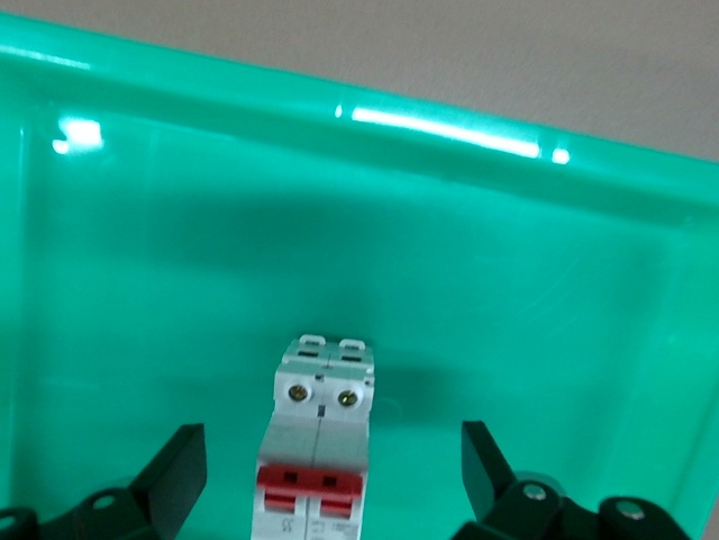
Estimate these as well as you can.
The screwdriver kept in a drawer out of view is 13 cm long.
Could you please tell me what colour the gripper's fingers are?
The gripper's fingers are black.
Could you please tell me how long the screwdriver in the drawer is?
The screwdriver is 13 cm long.
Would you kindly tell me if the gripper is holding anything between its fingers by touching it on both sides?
No, it isn't.
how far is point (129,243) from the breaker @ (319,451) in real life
Approximately 12.2 cm
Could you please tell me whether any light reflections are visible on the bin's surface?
Yes, there are.
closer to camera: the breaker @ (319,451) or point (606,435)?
The breaker @ (319,451)
